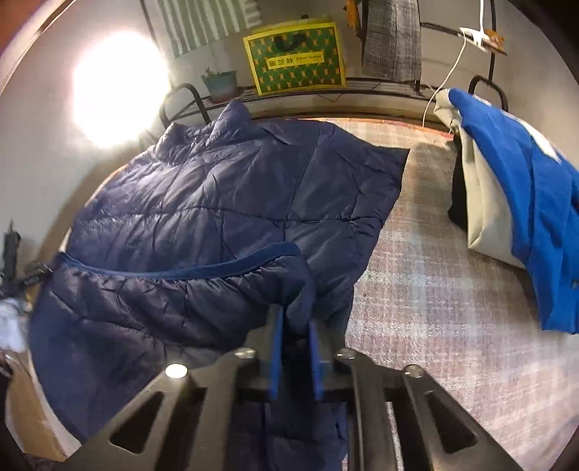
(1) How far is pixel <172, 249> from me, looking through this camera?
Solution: 18.4 cm
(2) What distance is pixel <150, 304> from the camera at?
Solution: 13.8 cm
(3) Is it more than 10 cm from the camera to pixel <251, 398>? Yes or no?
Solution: no
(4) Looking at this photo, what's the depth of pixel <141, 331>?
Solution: 13.3 cm
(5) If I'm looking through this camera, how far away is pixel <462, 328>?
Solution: 12.7 cm
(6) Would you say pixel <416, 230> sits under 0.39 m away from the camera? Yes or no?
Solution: yes
